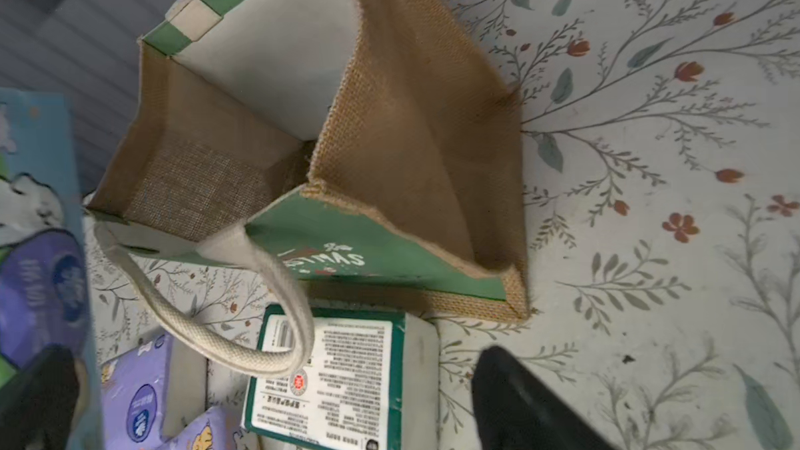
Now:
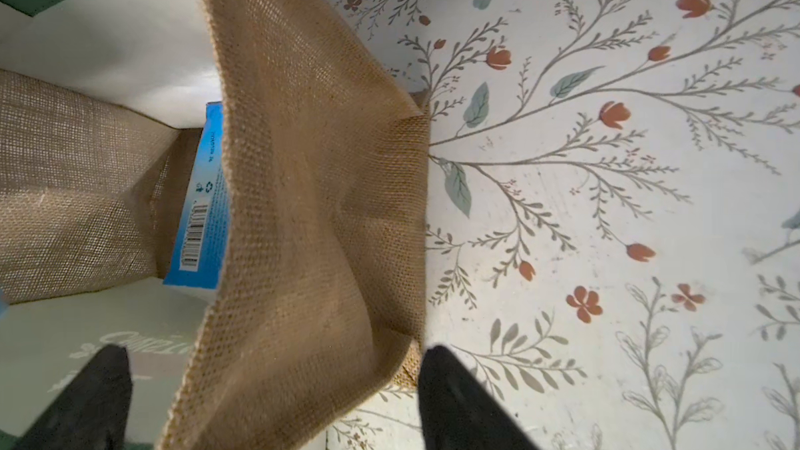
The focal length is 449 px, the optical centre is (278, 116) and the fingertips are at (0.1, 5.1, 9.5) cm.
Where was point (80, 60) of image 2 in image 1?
[246, 63]
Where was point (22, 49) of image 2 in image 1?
[211, 47]
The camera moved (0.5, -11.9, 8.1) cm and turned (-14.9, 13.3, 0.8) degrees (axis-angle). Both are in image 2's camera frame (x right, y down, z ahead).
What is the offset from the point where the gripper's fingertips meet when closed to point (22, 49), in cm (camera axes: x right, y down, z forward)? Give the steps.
In image 1: (211, 47)
Lens distortion: small
Without the rotation = (211, 47) rotated by (14.9, -13.3, -0.8) degrees = (85, -89)
Shift in y = -89 - 49 = -138 px
Pixels from centre = -89 - 116 = -205 px
Depth = (focal length * move down - pixels from centre * move ahead) / shift = (449 * (-11.9) - (-205) * 8.1) / (-138) = (-5343.1 - (-1660.5)) / (-138) = -3682.6 / (-138) = 26.7 cm
Right of the camera: about -15.2 cm
Down from the camera: about -3.7 cm
From the fingertips = (right, down, depth) - fingertips = (-15.2, -3.7, 26.7) - (0.1, 5.1, 9.5) = (-15.3, -8.8, 17.2) cm
Between the fingers? no
